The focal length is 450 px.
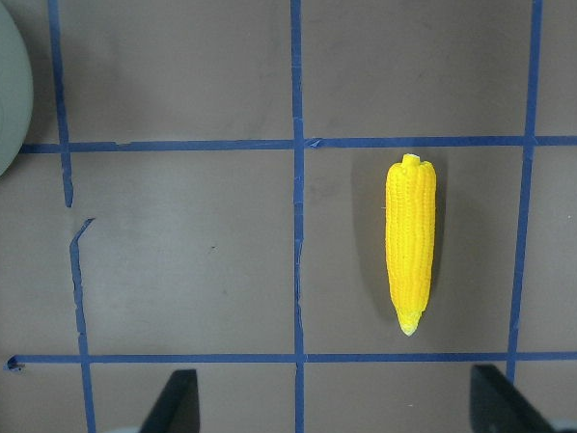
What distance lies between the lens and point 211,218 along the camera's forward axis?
0.480 m

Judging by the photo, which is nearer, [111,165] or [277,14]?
[277,14]

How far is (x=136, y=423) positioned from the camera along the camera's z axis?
527mm

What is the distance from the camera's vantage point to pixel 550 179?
0.461 metres

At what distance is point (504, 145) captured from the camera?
456 millimetres

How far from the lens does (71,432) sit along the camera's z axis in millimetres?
531

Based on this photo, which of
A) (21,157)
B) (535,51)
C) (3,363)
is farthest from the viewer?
(3,363)

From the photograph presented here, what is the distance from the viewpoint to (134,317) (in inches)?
19.82

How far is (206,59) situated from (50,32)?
0.158 metres

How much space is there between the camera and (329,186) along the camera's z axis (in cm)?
47.0

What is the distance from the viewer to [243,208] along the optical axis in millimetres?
477

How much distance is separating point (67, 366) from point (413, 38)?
520mm

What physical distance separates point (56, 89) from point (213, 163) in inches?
6.93

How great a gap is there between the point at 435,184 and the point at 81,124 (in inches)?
14.35

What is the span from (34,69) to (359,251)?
0.384 metres

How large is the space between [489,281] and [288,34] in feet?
1.100

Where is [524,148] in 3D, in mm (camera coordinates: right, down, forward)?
(243, -71, 456)

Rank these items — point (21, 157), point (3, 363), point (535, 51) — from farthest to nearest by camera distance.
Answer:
point (3, 363) > point (21, 157) > point (535, 51)

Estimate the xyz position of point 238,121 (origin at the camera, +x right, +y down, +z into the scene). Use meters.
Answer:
(-0.051, -0.098, 0.461)

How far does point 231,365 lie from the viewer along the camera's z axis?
509mm

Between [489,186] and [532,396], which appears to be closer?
[489,186]

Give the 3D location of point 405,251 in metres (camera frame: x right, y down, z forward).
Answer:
(0.114, 0.034, 0.432)

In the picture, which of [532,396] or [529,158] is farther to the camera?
[532,396]
